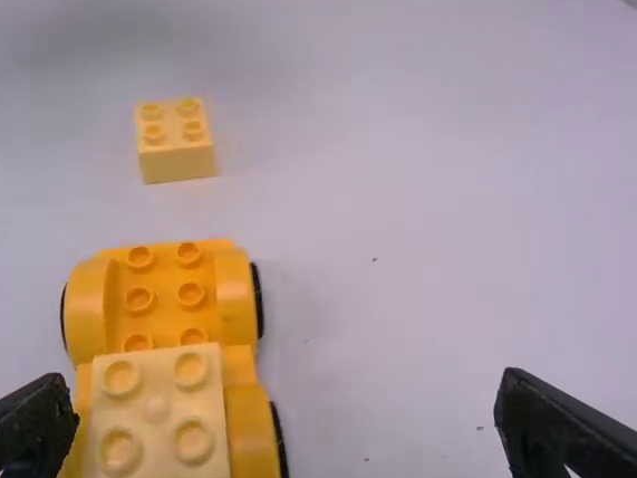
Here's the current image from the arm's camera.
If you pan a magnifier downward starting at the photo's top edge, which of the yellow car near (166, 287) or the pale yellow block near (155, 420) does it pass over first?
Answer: the yellow car
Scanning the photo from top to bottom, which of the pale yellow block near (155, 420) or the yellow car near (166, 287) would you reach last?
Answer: the pale yellow block
